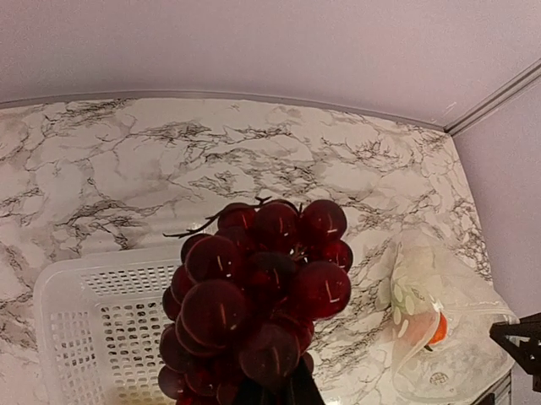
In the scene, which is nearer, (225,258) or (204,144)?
(225,258)

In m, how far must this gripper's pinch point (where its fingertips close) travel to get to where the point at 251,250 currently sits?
0.040

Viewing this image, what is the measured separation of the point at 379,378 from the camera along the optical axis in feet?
1.307

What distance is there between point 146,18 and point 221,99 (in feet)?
0.641

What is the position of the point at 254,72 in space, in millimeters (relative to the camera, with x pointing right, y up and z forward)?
(-38, 236, 456)

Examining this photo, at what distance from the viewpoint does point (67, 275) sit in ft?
0.727

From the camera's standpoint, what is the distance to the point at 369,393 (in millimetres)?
385

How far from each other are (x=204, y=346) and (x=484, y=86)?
0.789 meters

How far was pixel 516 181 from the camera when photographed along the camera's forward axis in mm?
552

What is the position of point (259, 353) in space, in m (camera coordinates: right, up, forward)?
(-0.005, -0.042, 0.074)

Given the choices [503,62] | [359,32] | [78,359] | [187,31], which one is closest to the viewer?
[78,359]

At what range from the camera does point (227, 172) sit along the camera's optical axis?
1.397 ft

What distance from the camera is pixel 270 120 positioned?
48.6 cm

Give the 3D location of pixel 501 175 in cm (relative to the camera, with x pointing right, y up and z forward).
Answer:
(59.9, 8.6, 59.0)

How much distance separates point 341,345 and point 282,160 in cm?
31.1

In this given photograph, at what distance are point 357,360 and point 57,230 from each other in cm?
48.5

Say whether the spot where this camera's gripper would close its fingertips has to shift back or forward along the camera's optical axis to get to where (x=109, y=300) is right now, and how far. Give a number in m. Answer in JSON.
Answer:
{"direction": "forward", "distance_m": 0.211}

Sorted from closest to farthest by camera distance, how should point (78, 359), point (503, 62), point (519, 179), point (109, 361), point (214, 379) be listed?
point (214, 379) → point (78, 359) → point (109, 361) → point (503, 62) → point (519, 179)

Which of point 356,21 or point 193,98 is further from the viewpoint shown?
point 193,98

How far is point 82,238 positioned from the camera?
1.054 ft

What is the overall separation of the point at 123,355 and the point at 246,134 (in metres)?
0.378

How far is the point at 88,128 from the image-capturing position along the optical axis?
36.8cm

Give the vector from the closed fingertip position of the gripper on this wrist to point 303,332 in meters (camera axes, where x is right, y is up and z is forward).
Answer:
(0.008, 0.014, -0.009)

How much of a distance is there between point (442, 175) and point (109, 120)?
0.720 m

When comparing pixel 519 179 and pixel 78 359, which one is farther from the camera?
pixel 519 179

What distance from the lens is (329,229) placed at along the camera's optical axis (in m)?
0.106

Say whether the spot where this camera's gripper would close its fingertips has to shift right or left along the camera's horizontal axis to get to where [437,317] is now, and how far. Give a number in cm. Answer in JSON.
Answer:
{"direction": "right", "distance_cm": 25.7}
